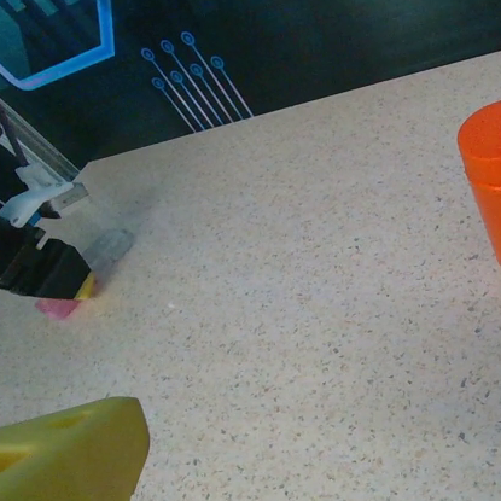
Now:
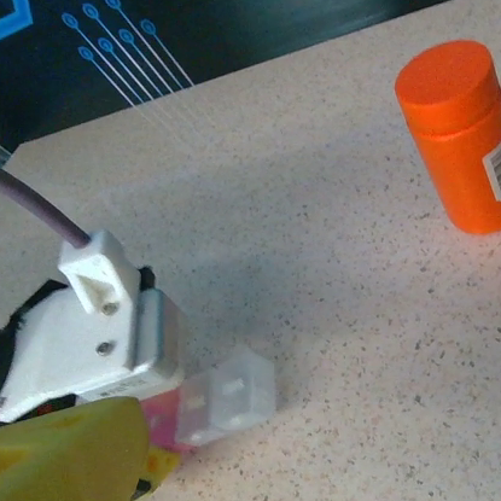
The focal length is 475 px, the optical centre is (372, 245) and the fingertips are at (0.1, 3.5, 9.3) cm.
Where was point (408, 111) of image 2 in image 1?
[468, 162]
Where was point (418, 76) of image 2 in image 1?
[480, 130]
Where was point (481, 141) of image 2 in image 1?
out of view
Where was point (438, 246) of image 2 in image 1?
[486, 288]
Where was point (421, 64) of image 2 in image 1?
[484, 119]
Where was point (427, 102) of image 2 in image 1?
[488, 155]
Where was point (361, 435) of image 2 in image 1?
[405, 466]
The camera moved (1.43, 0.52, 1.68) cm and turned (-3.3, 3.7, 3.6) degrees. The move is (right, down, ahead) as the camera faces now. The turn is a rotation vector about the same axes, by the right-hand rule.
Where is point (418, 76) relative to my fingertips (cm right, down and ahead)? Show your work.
In image 1: (480, 130)
Lens distortion: small
Without the rotation = (480, 130) rotated by (3.3, -3.7, -3.6) degrees = (441, 97)
Disparity in x = 441 − 418 = 23 px
Pixels from centre = 441 − 372 = 69 px
Depth = (focal length × move right − pixels from centre × move ahead) ÷ disparity = (475 × 1.43 − 69 × 1.68) ÷ 23 = (679.25 − 115.92) ÷ 23 = 563.33 ÷ 23 = 24.5 cm
Right of the camera = (x − centre x) × depth ÷ focal length = (418 − 372) × 24.5 ÷ 475 = 2.4 cm
Down from the camera = (y − centre y) × depth ÷ focal length = (76 − 245) × 24.5 ÷ 475 = -8.7 cm
From the fingertips = (right, down, depth) − fingertips = (2.4, -8.7, 24.5) − (0.1, 3.5, 9.3) = (2.3, -12.2, 15.2) cm
Between the fingers? no
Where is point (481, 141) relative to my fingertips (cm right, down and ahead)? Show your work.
In image 1: out of view, so can't triangulate
Depth ≈ 24.2 cm
Right of the camera = (x − centre x) × depth ÷ focal length = (481 − 372) × 24.2 ÷ 475 = 5.6 cm
Down from the camera = (y − centre y) × depth ÷ focal length = (141 − 245) × 24.2 ÷ 475 = -5.3 cm
From the fingertips = (right, down, depth) − fingertips = (5.6, -5.3, 24.2) − (0.1, 3.5, 9.3) = (5.5, -8.8, 14.9) cm
Between the fingers? no
